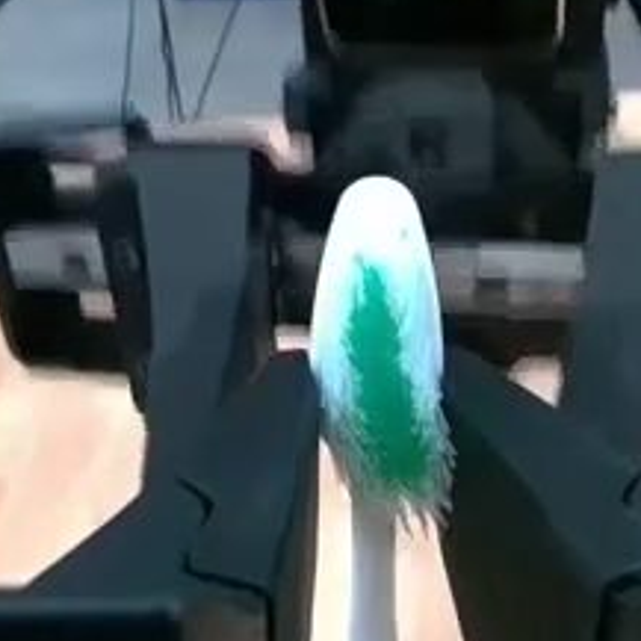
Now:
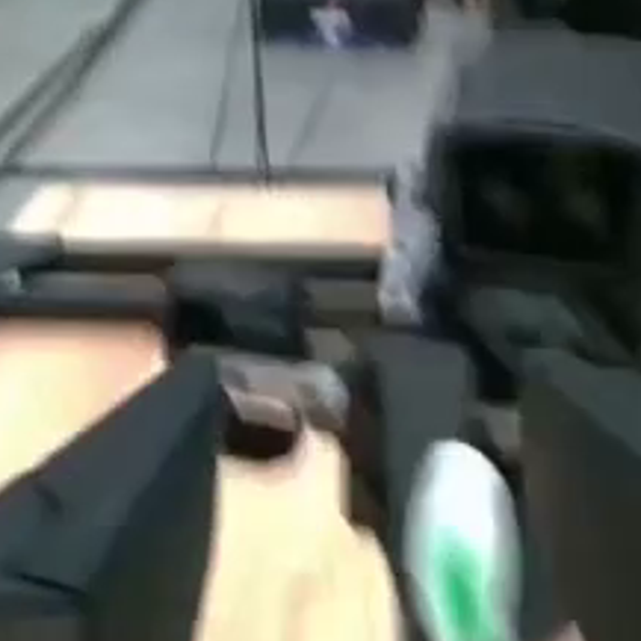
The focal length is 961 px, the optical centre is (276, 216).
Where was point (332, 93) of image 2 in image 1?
[250, 41]
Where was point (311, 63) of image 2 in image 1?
[218, 6]
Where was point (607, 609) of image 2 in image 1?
on the gripper
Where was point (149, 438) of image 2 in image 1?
on the gripper
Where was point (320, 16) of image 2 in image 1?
out of view
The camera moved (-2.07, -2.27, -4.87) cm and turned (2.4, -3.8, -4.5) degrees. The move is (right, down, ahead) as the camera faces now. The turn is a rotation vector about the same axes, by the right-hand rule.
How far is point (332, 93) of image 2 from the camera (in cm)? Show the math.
Same point in image 1: (250, 41)
Lens distortion: small
Corrected for the turn = (250, 41) rotated by (-2.4, 3.8, 4.5) degrees = (326, 83)
Shift in y = 83 - 93 = -10 px
Pixels from centre = 83 - 216 = -133 px
Depth = (focal length × move down - pixels from centre × move ahead) / shift = (961 × (-2.27) - (-133) × (-4.87)) / (-10) = (-2181.47 - 647.71) / (-10) = -2829.18 / (-10) = 282.9 cm
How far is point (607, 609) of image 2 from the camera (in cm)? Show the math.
Same point in image 1: it moves with the camera, so can't triangulate
Depth ≈ 8.4 cm
